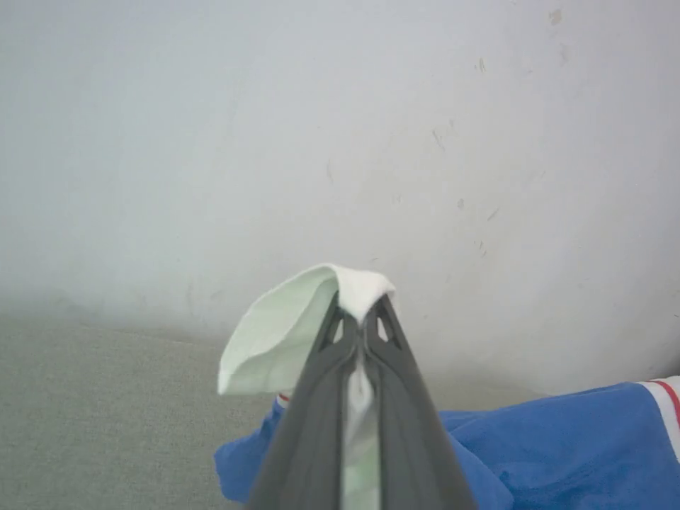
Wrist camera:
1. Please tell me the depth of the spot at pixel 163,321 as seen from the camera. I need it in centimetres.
55.2 centimetres
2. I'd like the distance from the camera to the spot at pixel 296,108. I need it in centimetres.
40.1 centimetres
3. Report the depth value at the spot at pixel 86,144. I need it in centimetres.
40.2 centimetres
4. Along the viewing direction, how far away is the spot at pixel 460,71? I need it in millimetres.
397 millimetres
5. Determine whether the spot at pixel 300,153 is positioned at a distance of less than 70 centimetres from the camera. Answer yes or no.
Yes
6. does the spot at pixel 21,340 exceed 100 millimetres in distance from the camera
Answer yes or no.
Yes
